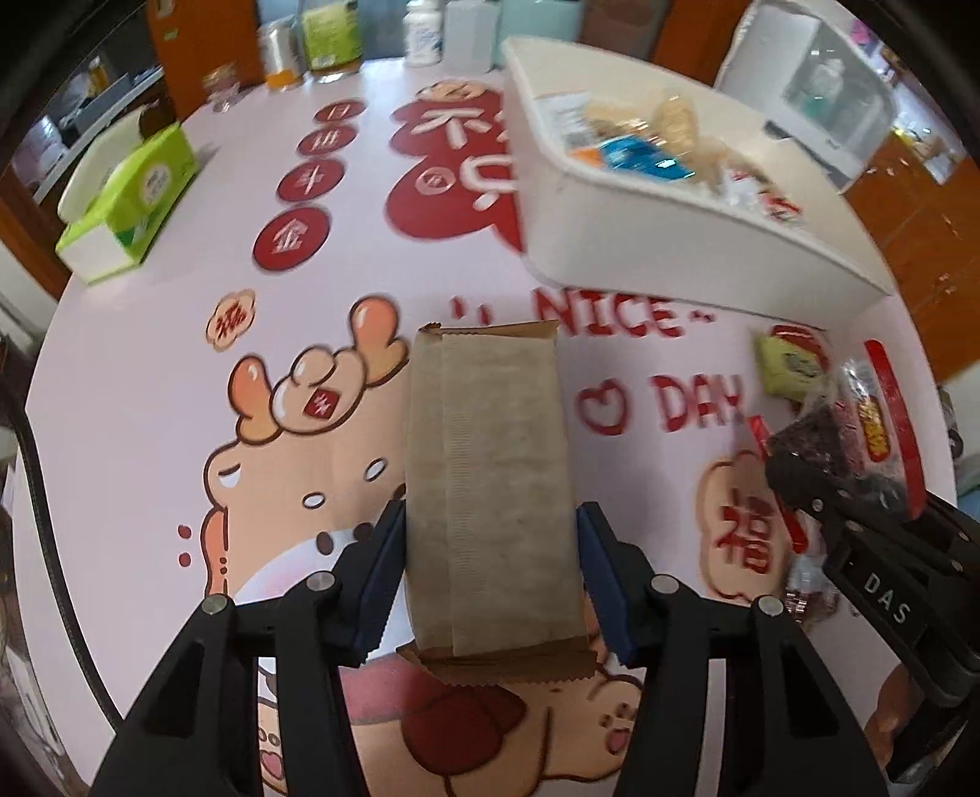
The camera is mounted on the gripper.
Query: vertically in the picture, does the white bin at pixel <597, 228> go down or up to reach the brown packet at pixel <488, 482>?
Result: Down
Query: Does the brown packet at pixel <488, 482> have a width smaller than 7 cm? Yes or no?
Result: Yes
